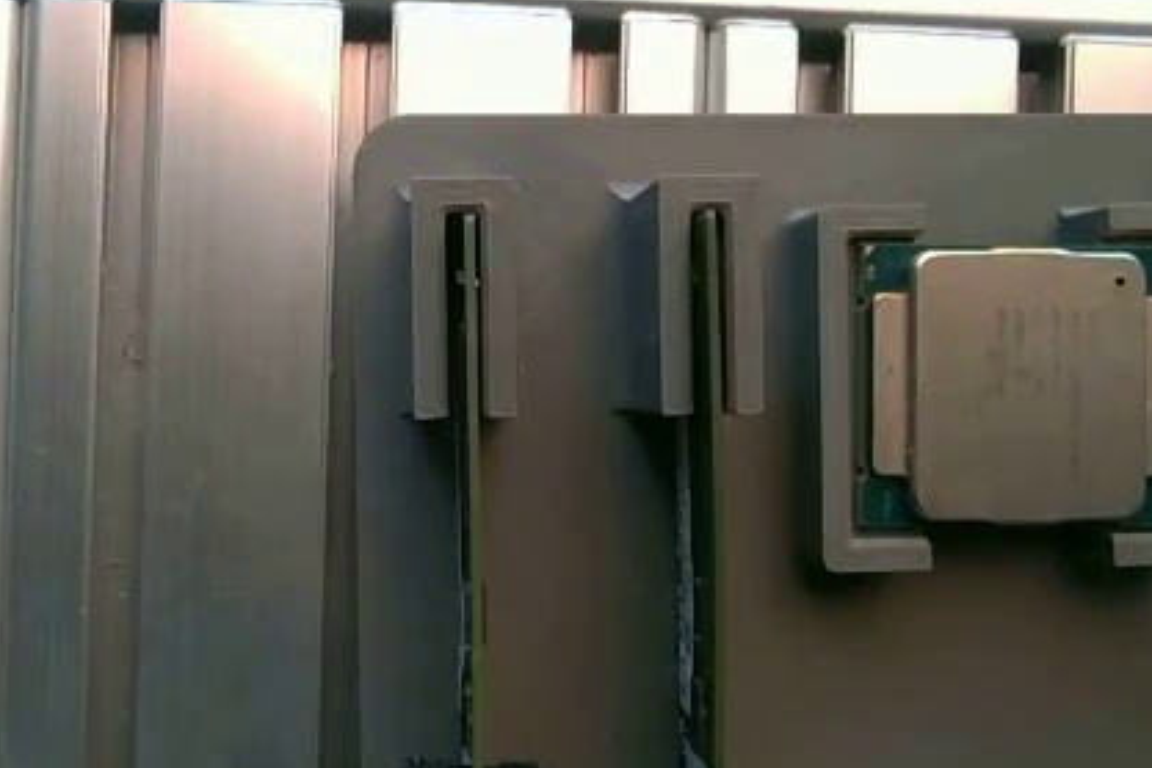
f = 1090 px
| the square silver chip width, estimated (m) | 0.037 |
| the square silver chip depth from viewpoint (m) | 0.168 |
